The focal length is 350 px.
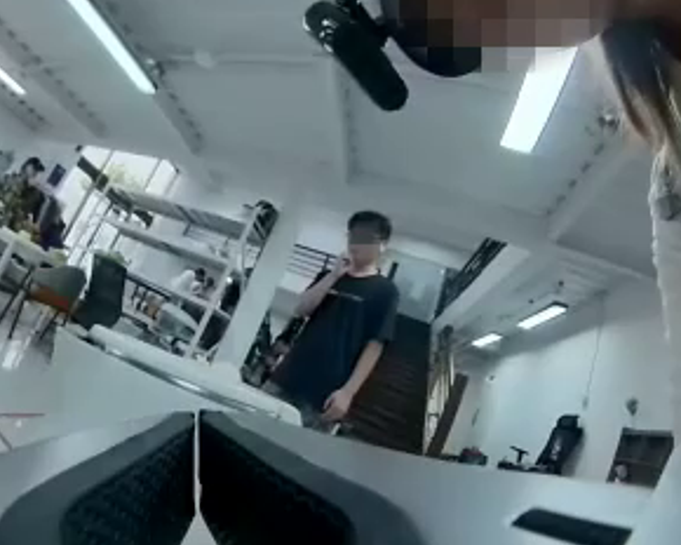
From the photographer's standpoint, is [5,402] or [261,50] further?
[261,50]

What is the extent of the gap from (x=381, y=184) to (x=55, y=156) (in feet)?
24.658

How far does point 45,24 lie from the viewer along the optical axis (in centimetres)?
328.8

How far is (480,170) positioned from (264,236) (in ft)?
10.264

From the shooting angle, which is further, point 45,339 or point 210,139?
point 210,139

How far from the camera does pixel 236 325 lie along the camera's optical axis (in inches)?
194.35

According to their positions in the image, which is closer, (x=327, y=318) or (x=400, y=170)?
(x=327, y=318)

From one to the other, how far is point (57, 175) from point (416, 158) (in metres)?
7.724

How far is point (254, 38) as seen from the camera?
3435mm

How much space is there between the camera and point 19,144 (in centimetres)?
547.1

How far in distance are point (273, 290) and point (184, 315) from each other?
139.3cm

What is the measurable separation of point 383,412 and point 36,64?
10.704 m

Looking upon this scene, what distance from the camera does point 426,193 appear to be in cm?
541.8

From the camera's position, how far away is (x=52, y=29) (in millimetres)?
3386

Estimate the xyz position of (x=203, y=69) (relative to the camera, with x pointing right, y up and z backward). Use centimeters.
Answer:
(-169.8, 278.3, -405.0)

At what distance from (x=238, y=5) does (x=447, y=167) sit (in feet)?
11.086

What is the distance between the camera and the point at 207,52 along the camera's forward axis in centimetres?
324.5

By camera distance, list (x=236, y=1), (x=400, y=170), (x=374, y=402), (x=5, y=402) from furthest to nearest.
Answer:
(x=374, y=402)
(x=400, y=170)
(x=236, y=1)
(x=5, y=402)

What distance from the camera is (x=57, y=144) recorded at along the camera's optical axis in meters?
6.182

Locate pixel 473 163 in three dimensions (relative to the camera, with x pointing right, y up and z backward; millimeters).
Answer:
(1772, 1360, -4670)

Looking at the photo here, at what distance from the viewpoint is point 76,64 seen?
417.7cm

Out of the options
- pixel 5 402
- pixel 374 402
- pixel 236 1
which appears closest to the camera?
pixel 5 402

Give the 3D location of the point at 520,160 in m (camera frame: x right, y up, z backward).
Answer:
(2.261, 1.286, -4.354)
